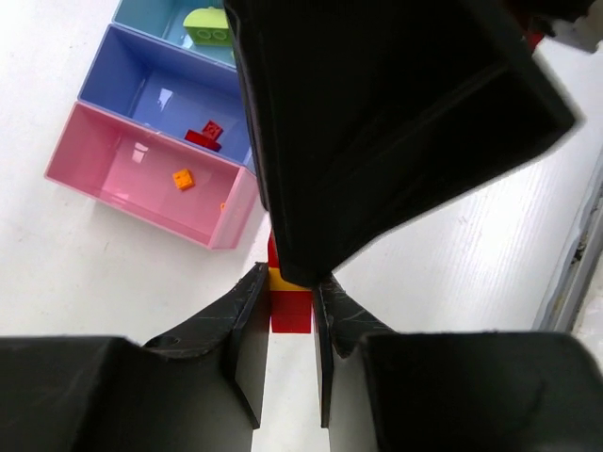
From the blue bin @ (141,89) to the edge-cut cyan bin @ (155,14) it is 75 mm.
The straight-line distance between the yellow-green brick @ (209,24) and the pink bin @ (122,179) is 178 mm.
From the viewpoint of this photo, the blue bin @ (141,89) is 386 mm away.
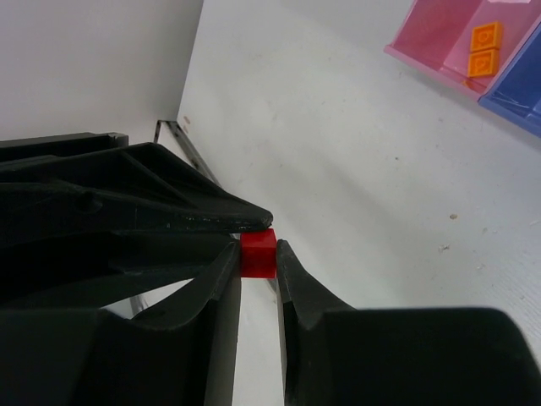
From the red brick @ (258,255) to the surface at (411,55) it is 174 mm.
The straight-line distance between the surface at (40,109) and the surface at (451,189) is 682 mm.
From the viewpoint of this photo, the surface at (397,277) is 311 mm away.
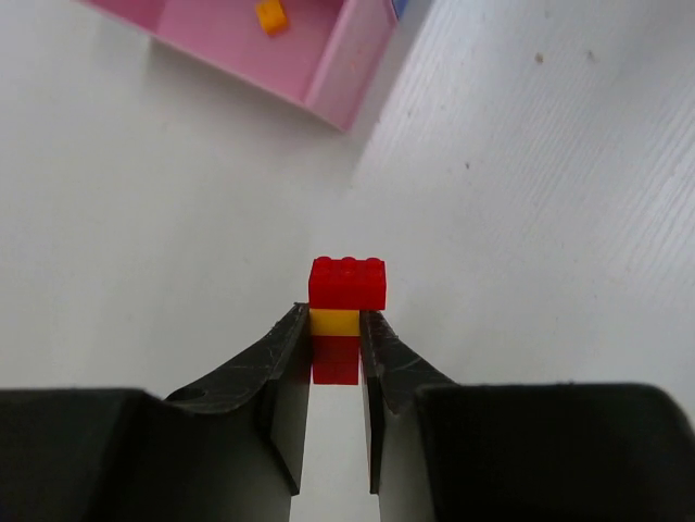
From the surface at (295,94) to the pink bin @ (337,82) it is 66 mm.
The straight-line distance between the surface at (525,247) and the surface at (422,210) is 66 mm.
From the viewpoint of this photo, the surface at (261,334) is 310 mm away.
